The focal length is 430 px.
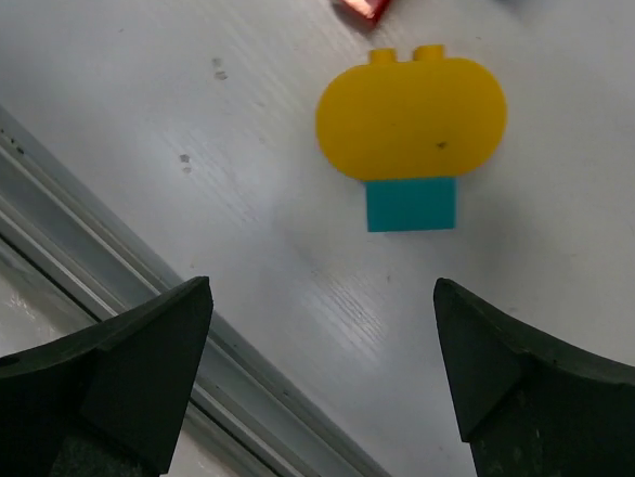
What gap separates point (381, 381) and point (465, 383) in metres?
0.108

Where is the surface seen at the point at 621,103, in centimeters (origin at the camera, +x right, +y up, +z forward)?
(11.7, 5.2, 15.5)

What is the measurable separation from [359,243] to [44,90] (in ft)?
0.489

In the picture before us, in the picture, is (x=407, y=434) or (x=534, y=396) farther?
(x=407, y=434)

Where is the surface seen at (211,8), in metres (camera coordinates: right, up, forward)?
(-0.040, 0.088, 0.163)

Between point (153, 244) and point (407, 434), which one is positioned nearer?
point (153, 244)

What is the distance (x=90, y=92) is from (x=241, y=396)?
6.58 inches

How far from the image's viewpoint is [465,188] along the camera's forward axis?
0.174m

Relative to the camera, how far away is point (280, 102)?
0.172 metres

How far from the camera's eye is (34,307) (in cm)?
22.0

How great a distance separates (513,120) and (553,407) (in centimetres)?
12.8

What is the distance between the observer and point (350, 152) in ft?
0.477

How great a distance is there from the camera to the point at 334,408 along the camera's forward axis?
224 mm

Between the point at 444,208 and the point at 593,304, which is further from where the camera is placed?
the point at 593,304

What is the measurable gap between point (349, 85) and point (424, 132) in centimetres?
2.9

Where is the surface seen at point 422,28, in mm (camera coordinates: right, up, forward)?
(39, 79, 156)

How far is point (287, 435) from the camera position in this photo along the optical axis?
0.798ft

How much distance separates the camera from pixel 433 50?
0.444 ft

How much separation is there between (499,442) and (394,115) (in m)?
0.099

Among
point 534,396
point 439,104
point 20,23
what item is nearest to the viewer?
point 534,396

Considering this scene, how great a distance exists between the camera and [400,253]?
188 mm

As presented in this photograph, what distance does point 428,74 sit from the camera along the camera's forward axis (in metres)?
0.134

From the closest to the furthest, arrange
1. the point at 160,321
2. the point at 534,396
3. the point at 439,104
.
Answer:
the point at 534,396, the point at 160,321, the point at 439,104
